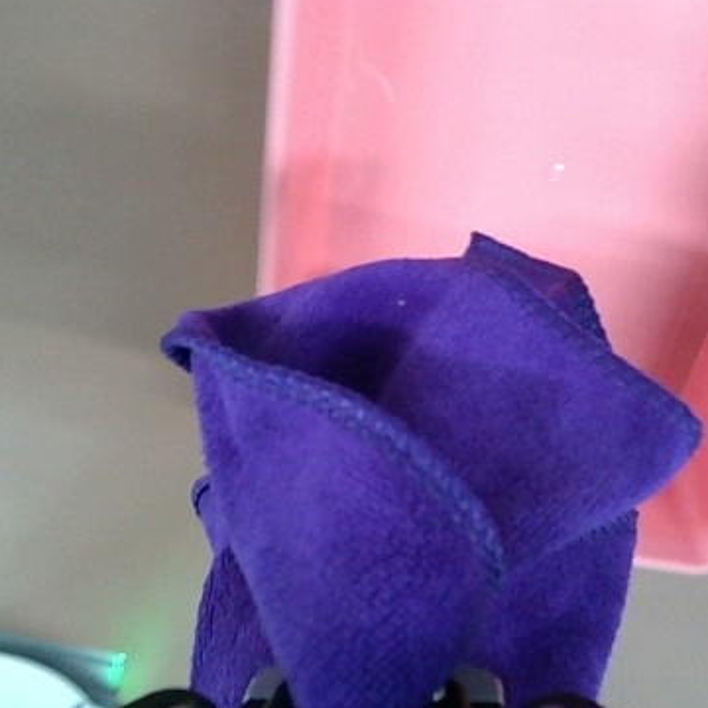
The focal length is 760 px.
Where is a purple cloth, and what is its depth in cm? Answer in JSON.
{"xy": [349, 512], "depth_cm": 12.3}
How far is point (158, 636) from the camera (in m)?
0.584
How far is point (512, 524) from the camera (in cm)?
14.3
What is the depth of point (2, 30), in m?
0.351
